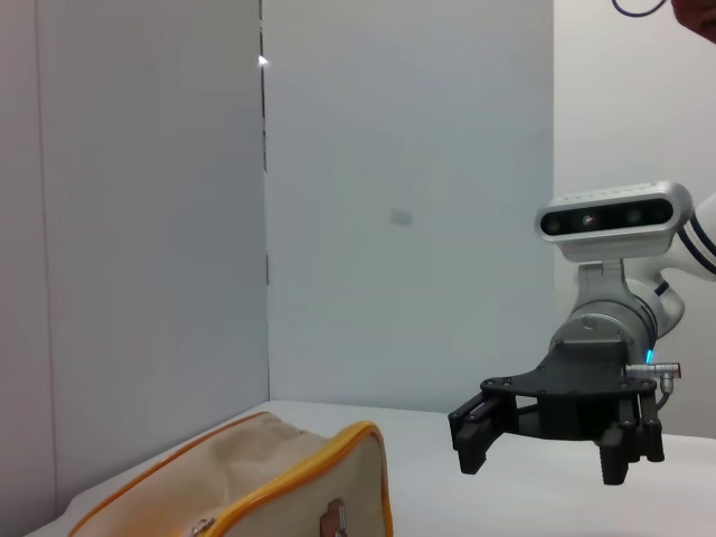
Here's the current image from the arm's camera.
1. Compute the norm of the vector from the point at (424,379) to the bag at pixel (224,480).
approx. 0.628 metres
2. Which one's nearer, the point at (309,303) or the point at (548,115)?
the point at (548,115)
3. Which object, the point at (517,199) or the bag at pixel (224,480), has more distance to the camera?
the point at (517,199)
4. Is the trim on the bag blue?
No, the trim on the bag is orange-yellow.
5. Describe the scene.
A beige bag with orange-yellow trim sits on a white surface at the lower left. On the right, a robot arm with a black gripper and a camera mounted on it hangs over the surface. Plain pale panels or walls stand behind them.
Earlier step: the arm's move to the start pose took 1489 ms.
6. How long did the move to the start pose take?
The move to the start pose took 1489 ms.
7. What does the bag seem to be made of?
Fabric with leather-like trim
8. Between the point at (83,100) and the point at (424,379), which is nearer the lens?
the point at (83,100)
